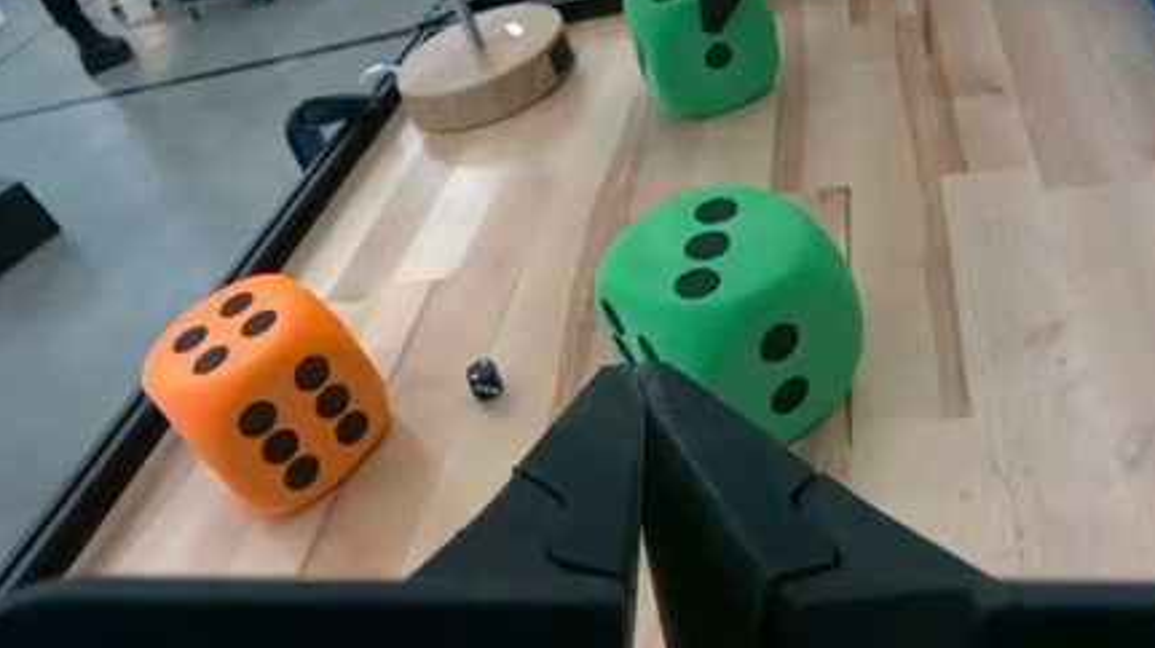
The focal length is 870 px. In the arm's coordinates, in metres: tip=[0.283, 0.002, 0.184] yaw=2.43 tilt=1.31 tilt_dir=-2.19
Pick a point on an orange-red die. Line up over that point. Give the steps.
Orange-red die: at (263, 384)
Going straight down, the gripper lands: below the image
Gap right in the image ≈ -0.184 m
Gap up in the image ≈ 0.182 m
Image right, in the arm's axes = (cos(yaw), sin(yaw)) = (cos(2.43), sin(2.43)) = (-0.757, 0.653)
Image up, in the arm's axes = (-sin(yaw), cos(yaw)) = (-0.653, -0.757)
Move = gap right × image right + gap up × image up = -0.184 × (-0.757, 0.653) + 0.182 × (-0.653, -0.757) = (0.020, -0.258) m
Target = tip + move = (0.283, 0.002) + (0.020, -0.258) = (0.303, -0.256) m
Distance to move = √(0.020² + (-0.258)²) = 0.259 m
Lined up to begin with (within 0.02 m)? 0.259 ≥ 0.02, so no
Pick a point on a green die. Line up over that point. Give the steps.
Green die: at (727, 301)
Going straight down, the gripper lands: below the image
Gap right in the image ≈ 0.009 m
Gap up in the image ≈ 0.155 m
Image right, in the arm's axes = (cos(yaw), sin(yaw)) = (cos(2.43), sin(2.43)) = (-0.757, 0.653)
Image up, in the arm's axes = (-sin(yaw), cos(yaw)) = (-0.653, -0.757)
Move = gap right × image right + gap up × image up = 0.009 × (-0.757, 0.653) + 0.155 × (-0.653, -0.757) = (-0.108, -0.111) m
Target = tip + move = (0.283, 0.002) + (-0.108, -0.111) = (0.175, -0.109) m
Distance to move = √((-0.108)² + (-0.111)²) = 0.155 m
Lined up to begin with (within 0.02 m)? 0.155 ≥ 0.02, so no
